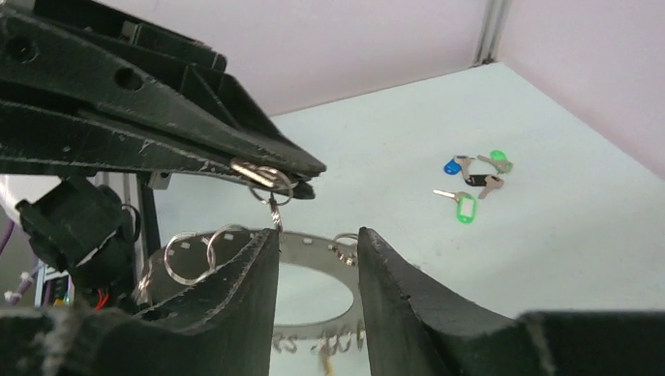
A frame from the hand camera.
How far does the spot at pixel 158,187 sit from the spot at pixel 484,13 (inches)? 31.7 inches.
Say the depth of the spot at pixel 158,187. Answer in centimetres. 22.8 centimetres.
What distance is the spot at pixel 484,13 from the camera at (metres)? 0.835 metres.
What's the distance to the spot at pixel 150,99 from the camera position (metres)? 0.151 metres.
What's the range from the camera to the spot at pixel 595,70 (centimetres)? 67.5 centimetres.
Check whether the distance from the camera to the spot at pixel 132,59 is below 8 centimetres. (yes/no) No.
